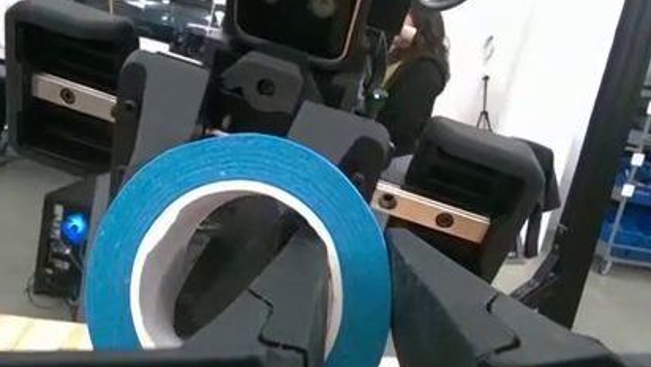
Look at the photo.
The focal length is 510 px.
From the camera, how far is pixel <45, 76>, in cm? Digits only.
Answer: 17.9
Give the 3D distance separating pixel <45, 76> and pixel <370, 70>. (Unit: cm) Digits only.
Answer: 11.9
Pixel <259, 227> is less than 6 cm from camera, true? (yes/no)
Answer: No.
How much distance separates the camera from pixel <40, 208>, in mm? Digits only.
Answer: 3424
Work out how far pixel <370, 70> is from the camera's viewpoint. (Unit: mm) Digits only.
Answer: 195
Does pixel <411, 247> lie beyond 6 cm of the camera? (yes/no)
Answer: Yes.
